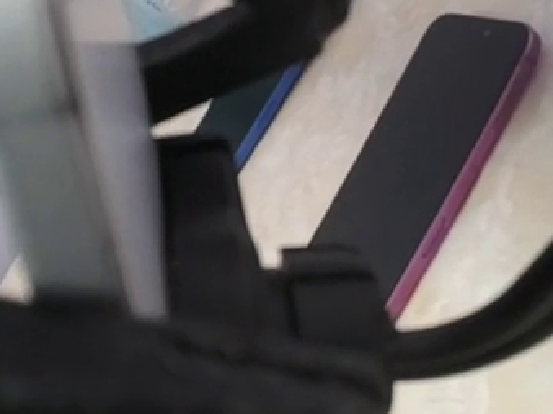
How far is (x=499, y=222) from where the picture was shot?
1.028 feet

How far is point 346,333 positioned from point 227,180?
0.092 feet

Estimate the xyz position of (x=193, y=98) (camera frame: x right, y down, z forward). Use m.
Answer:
(-0.014, -0.018, 0.136)

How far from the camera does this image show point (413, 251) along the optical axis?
0.330m

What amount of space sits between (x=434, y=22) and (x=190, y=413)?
34.9cm

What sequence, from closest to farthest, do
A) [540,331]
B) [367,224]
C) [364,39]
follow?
[540,331], [367,224], [364,39]

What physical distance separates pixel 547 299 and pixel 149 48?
0.074 m

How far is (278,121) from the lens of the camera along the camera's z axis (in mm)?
476

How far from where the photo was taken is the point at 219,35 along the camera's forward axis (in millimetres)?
127

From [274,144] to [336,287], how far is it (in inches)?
14.23

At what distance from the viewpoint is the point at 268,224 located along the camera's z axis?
0.435 meters

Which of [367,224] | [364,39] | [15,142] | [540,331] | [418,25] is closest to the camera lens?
[15,142]

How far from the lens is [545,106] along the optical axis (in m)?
0.320

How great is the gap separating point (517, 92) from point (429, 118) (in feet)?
0.138

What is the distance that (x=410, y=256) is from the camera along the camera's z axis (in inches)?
12.99

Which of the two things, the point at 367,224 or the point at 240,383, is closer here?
the point at 240,383

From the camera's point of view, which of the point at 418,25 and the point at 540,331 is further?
the point at 418,25

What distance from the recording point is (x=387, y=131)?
377 mm

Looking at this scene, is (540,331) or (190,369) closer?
(190,369)

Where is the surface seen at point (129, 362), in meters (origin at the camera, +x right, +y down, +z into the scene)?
(-0.010, 0.011, 0.058)

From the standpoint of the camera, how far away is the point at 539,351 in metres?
0.274

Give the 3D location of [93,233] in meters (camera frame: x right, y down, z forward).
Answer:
(-0.014, 0.002, 0.062)
